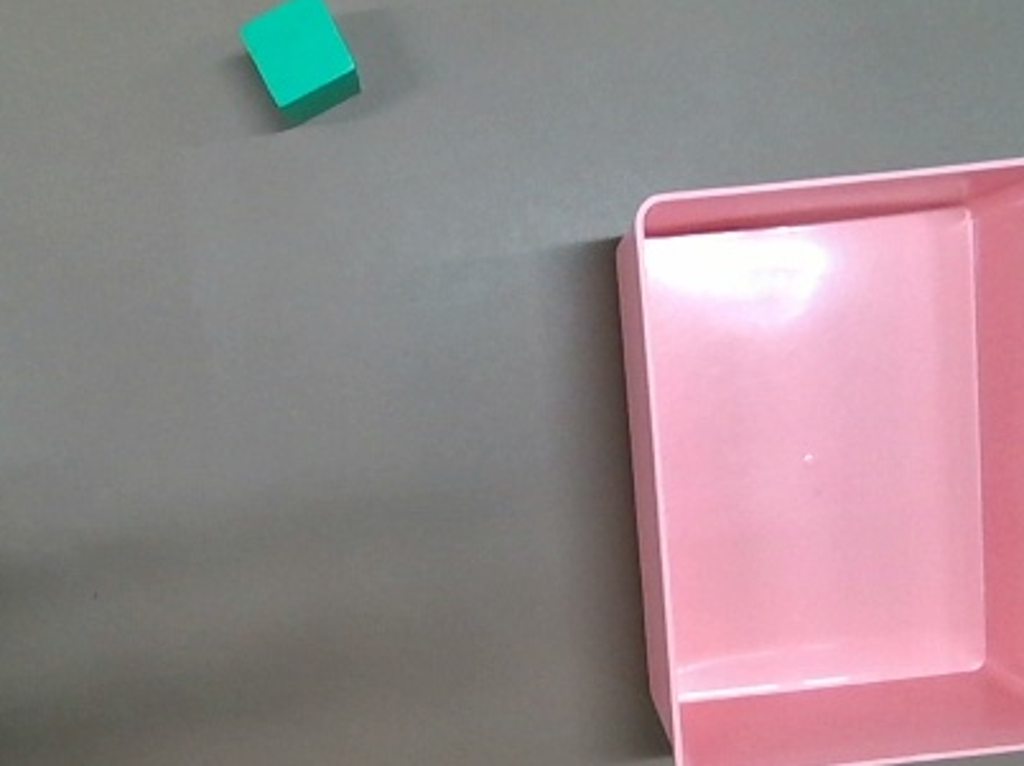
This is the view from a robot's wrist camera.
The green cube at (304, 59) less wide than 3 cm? Nope.
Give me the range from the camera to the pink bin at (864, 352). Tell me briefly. Approximately 61.1 cm.
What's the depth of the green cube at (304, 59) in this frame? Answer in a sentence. I'd say 53.7 cm.
